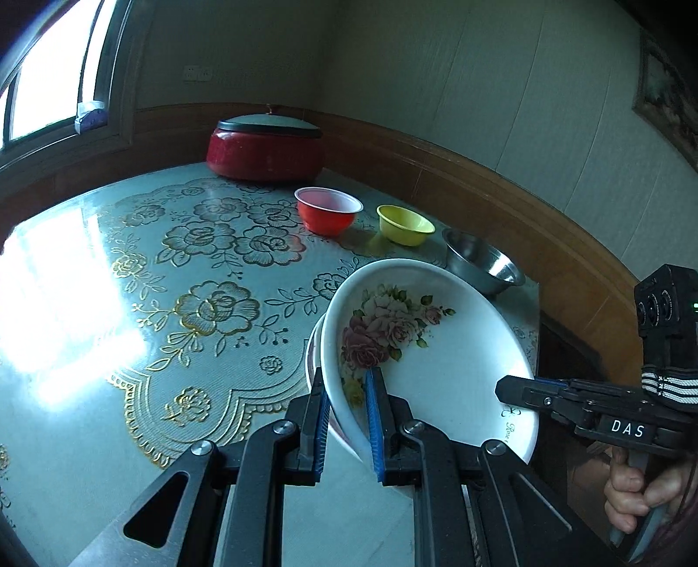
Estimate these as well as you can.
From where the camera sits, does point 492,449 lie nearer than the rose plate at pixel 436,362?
yes
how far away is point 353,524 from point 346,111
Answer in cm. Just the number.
171.1
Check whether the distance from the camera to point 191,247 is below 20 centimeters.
no
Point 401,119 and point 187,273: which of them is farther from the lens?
point 401,119
